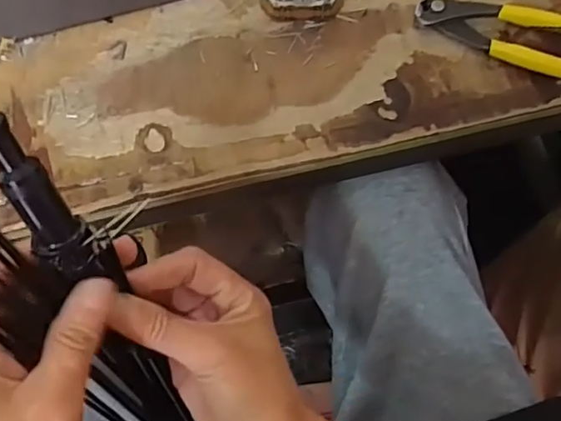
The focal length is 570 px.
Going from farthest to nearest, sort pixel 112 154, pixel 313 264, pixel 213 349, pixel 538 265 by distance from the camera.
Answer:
pixel 538 265 > pixel 313 264 > pixel 112 154 > pixel 213 349

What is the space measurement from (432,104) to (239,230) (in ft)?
2.467

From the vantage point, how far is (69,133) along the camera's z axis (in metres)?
0.407

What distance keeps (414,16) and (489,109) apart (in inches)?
3.47

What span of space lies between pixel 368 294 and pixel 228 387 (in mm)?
192

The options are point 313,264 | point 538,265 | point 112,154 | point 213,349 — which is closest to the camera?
point 213,349

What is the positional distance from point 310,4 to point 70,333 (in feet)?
0.921

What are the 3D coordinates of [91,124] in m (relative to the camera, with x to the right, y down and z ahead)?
(-0.134, -0.061, 0.409)

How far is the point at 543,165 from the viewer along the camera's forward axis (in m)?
0.972

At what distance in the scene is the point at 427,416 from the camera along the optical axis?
0.424 m

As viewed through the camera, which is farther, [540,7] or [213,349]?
[540,7]

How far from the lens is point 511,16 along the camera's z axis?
0.416 metres

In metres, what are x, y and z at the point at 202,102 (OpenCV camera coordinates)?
(-0.056, -0.077, 0.414)

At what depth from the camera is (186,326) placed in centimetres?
28.5

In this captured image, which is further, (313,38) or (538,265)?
(538,265)

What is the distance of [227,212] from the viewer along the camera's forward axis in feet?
3.650

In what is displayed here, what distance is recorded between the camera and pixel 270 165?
1.297 feet

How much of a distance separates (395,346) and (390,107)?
0.591 ft

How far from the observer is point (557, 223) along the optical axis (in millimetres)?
644

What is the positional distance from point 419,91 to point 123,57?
0.217 metres

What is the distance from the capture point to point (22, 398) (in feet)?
0.766

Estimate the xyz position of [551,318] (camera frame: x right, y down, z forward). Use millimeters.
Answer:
(302, 120, 618)

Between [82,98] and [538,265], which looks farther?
[538,265]
